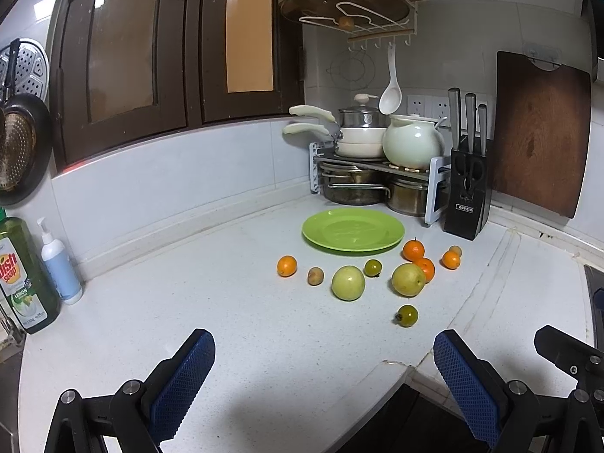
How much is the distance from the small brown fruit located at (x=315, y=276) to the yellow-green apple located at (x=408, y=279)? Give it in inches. 5.7
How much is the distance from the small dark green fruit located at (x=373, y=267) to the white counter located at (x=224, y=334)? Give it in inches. 10.0
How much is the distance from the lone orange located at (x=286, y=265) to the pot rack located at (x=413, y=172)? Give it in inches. 14.8
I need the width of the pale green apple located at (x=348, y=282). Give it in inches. 1.9
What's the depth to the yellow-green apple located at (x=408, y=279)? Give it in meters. 0.370
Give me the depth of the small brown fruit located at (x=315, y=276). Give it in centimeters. 41.8
